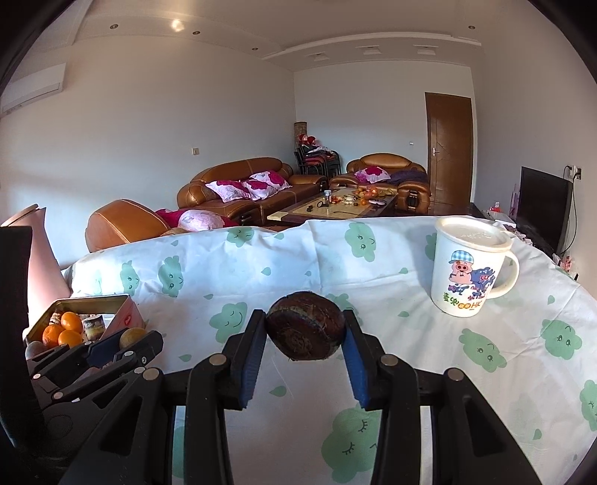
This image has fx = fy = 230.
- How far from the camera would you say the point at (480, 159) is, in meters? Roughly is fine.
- 2.76 m
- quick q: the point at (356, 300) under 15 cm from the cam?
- no
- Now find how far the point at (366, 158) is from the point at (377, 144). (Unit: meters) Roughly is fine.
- 0.47 m
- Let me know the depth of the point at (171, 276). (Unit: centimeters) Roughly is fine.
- 30 cm
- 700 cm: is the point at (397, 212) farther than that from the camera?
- no
